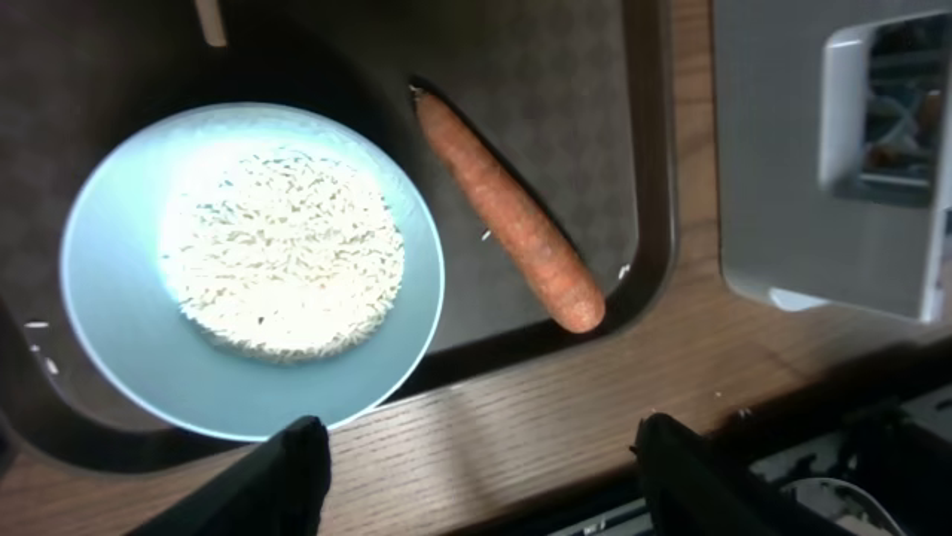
Comparing the rice with the brown serving tray at (546, 67), which one lies closer to the fingertips of the gripper? The rice.
Which horizontal direction must the bowl at (226, 395) itself travel to be centred in the picture? Right.
Looking at the frame, which way is the bowl at (226, 395) from the brown serving tray at (546, 67), up or down? Down.
